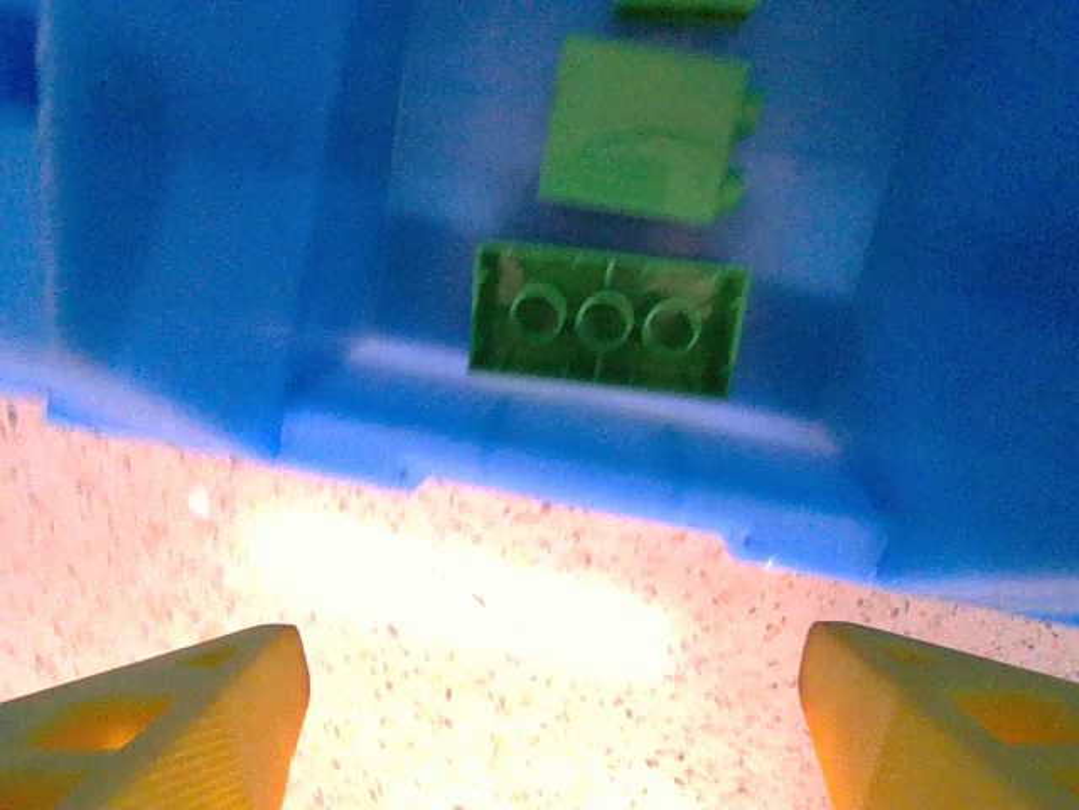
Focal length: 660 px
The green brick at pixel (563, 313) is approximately 1.2 in in width.
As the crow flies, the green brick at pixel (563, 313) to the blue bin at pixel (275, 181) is 2.7 in.
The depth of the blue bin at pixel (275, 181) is 4.7 in.
